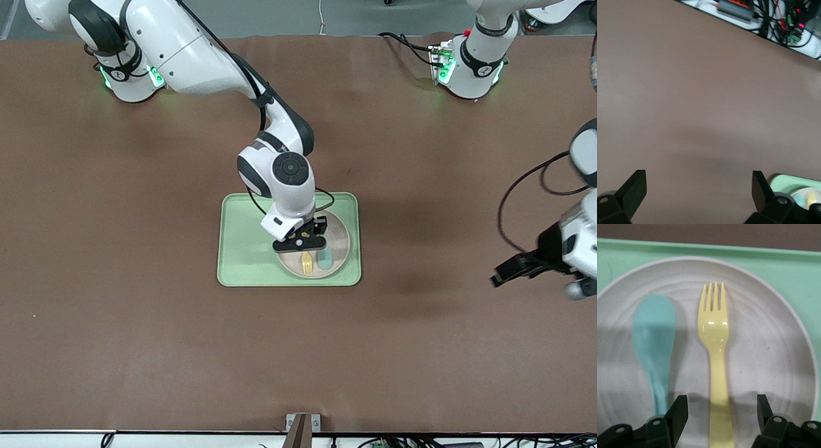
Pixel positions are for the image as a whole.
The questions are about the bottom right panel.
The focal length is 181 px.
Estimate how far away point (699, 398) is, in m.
0.162
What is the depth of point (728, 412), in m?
0.155
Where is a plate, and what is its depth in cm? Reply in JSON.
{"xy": [770, 350], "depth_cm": 16.1}
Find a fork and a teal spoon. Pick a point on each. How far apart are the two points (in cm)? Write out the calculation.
Fork: at (715, 364), depth ≈ 15.5 cm
Teal spoon: at (655, 341), depth ≈ 14.7 cm
Difference in the image plane ≈ 5.2 cm
Depth difference = 15.5 - 14.7 = 0.8 cm
Straight-line distance = √(difference in the image plane² + depth difference²) = √(5.2² + 0.8²) = 5.3 cm
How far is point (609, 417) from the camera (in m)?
0.155
